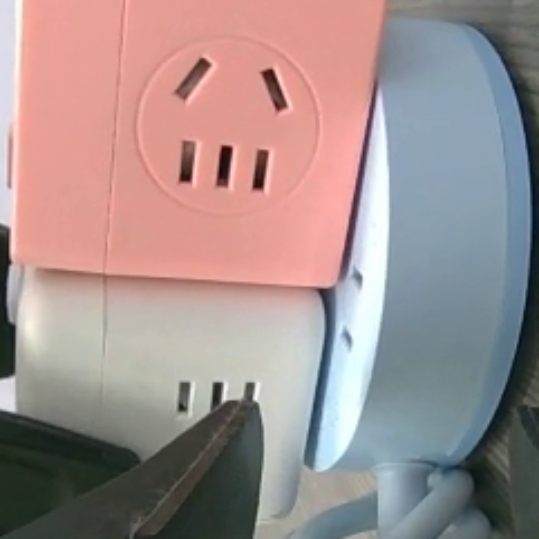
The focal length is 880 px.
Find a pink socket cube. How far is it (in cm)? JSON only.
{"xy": [197, 63], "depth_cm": 14.0}
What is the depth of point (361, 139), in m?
0.15
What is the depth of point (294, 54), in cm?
14.2
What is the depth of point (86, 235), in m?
0.15
